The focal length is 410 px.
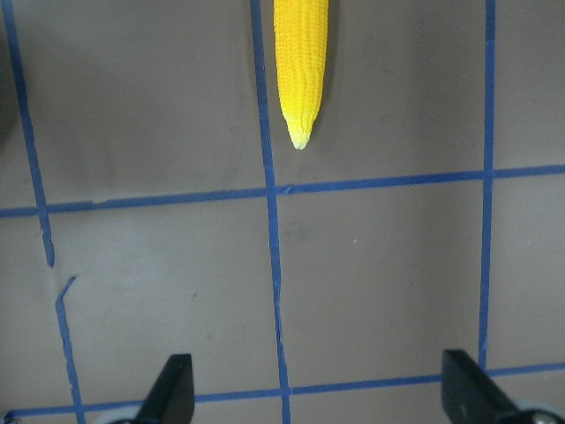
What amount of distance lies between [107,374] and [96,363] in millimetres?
18

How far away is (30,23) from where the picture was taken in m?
0.395

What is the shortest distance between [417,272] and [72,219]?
1.243 ft

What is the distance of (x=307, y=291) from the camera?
0.460 metres

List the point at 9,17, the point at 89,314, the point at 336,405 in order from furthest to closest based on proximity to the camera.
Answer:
the point at 336,405
the point at 89,314
the point at 9,17

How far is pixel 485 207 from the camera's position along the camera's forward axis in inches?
17.63

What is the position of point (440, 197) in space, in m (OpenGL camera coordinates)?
(0.170, 0.017, -0.444)

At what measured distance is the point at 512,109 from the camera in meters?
0.428

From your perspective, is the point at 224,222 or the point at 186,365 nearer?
the point at 186,365

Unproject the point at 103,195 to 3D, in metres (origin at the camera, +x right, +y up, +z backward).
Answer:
(-0.189, 0.019, -0.431)

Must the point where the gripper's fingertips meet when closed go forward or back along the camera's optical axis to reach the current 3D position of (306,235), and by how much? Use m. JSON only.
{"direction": "forward", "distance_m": 0.286}

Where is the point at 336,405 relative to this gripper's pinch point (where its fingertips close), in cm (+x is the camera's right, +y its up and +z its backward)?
(5.1, -17.2, -32.8)

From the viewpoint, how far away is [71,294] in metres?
0.450

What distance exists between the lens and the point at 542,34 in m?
0.414

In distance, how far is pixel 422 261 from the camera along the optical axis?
1.501 ft

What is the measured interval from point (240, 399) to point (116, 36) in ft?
1.367

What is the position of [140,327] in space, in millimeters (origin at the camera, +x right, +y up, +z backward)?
(-160, -128, -460)

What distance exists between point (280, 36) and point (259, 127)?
0.298ft

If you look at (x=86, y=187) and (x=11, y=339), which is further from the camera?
(x=11, y=339)

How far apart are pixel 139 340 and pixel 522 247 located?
44.4cm

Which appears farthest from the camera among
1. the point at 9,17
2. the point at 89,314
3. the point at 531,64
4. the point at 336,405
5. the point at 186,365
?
the point at 336,405

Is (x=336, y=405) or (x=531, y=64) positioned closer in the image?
(x=531, y=64)

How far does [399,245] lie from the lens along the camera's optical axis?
45.3 cm

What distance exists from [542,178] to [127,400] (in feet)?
1.740

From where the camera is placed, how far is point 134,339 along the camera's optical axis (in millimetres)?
463

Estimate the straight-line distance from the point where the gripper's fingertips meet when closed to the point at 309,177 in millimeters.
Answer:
291

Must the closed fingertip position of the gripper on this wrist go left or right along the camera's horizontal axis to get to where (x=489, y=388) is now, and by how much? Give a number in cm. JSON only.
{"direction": "right", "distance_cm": 4.7}
